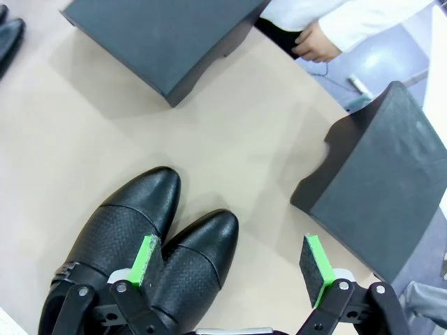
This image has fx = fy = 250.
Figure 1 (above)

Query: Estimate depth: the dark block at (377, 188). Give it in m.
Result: ~0.296 m
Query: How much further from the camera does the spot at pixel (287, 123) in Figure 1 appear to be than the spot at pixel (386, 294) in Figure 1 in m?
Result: ~0.291 m
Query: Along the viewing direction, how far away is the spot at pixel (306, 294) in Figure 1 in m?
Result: ~0.336 m
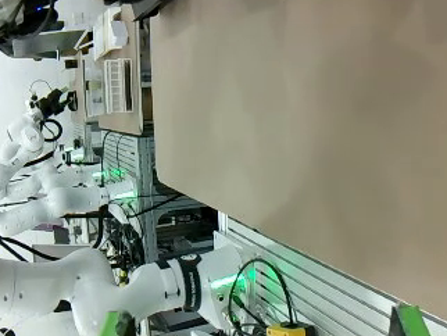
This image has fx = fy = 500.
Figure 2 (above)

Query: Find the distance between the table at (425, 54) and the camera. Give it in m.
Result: ~0.409 m
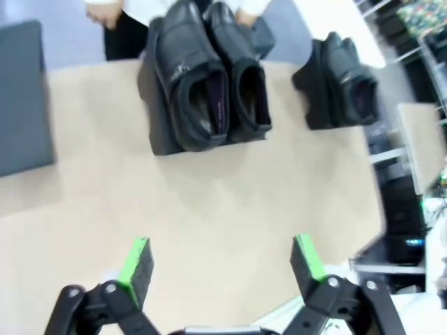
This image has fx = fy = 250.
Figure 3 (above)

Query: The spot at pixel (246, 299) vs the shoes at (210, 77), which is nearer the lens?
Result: The shoes at (210, 77)
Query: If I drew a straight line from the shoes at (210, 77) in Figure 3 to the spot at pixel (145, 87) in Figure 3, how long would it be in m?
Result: ~0.146 m
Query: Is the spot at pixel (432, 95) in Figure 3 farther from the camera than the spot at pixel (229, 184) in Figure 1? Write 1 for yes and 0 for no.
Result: 1
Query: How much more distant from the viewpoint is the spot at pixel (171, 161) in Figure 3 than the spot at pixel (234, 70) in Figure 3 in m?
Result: ~0.109 m
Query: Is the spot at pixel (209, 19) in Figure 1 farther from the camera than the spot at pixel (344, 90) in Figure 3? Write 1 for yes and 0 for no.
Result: 0
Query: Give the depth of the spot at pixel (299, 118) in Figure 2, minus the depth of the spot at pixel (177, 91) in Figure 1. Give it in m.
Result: 0.332 m
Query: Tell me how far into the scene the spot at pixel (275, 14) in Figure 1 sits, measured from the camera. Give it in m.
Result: ~0.452 m
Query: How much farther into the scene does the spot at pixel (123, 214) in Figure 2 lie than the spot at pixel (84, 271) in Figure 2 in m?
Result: ~1.254 m
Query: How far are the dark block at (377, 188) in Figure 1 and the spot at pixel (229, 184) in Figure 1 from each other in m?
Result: ~0.201 m
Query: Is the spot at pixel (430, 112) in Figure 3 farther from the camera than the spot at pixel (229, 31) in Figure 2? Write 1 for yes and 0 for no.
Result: 1
